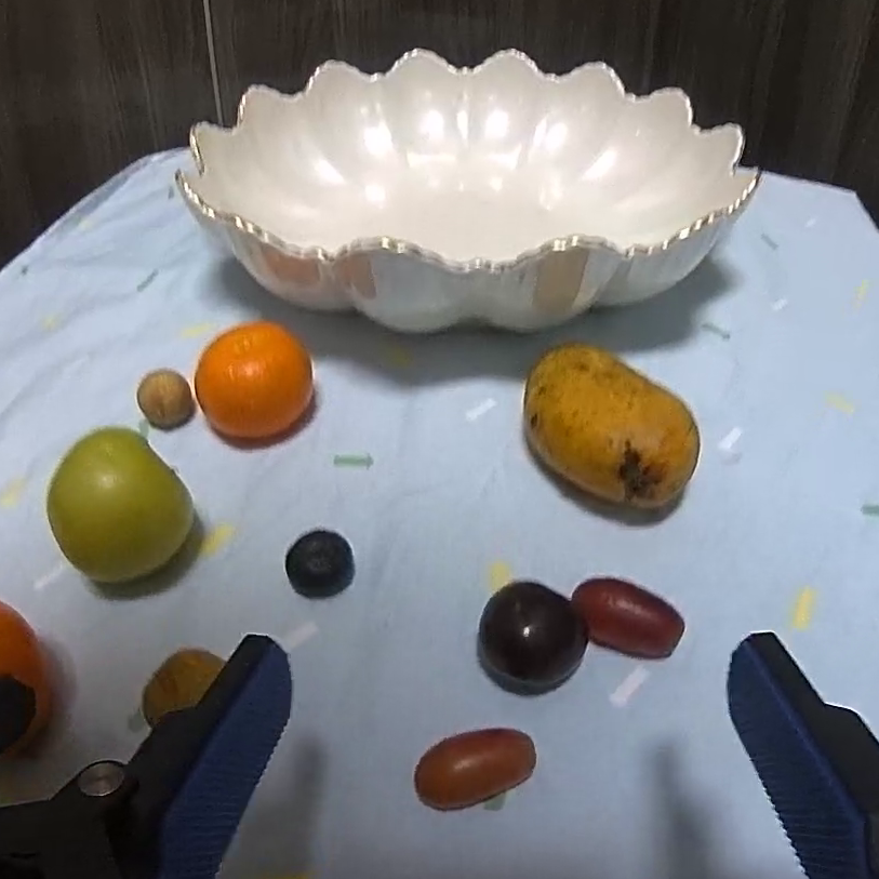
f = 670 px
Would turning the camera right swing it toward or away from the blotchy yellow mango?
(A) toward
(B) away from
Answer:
(A)
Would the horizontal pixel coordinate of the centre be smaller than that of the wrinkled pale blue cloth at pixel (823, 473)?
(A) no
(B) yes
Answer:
(B)
